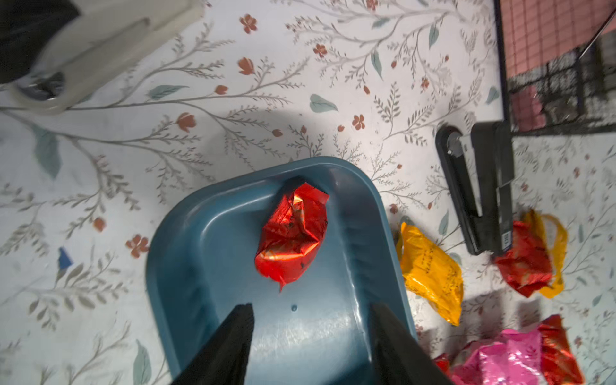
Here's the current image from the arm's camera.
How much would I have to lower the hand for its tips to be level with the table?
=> 119 mm
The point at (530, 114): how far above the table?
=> 26 mm
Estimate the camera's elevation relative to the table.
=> 212 mm
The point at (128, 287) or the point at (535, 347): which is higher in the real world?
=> the point at (535, 347)
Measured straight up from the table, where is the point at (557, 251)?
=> 31 mm
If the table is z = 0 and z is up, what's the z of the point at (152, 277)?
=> 65 mm
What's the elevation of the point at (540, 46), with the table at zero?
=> 44 mm
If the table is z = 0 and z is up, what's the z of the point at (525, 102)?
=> 24 mm
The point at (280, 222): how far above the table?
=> 23 mm
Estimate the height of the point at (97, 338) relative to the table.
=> 0 mm
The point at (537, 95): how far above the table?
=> 35 mm
